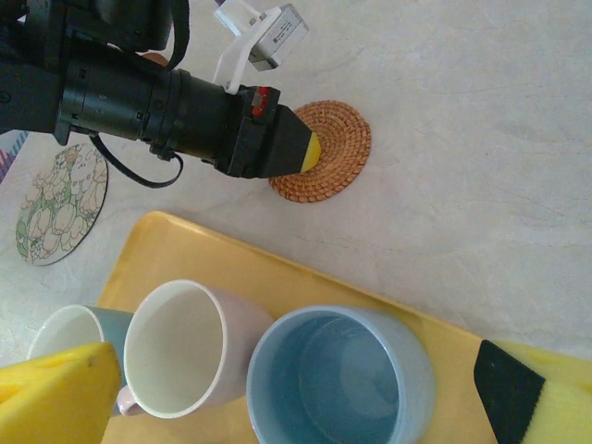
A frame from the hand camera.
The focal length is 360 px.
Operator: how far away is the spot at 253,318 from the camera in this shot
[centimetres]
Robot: Close to 24.7 centimetres.
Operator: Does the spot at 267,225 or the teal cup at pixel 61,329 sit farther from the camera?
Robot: The spot at 267,225 is the farther one.
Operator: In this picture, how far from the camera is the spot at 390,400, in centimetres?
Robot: The depth is 24.7 centimetres.
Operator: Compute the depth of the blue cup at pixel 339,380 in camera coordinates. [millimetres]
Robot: The depth is 268 millimetres.
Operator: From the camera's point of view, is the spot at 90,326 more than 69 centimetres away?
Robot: No.
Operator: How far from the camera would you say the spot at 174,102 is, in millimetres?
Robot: Roughly 242 millimetres from the viewpoint.
